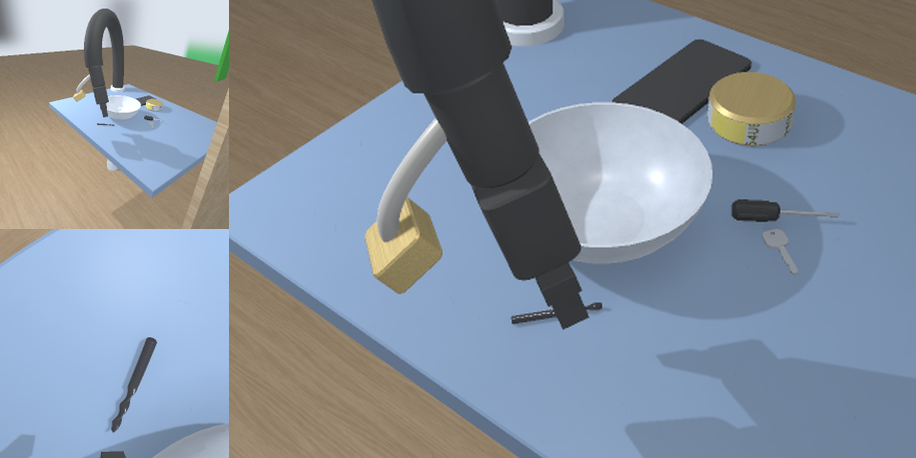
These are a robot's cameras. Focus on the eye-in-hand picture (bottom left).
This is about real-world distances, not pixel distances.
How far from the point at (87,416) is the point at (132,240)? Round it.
~12 cm
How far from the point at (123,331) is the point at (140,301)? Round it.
~2 cm
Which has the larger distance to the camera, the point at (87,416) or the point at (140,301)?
The point at (87,416)
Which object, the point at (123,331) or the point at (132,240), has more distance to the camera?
The point at (123,331)
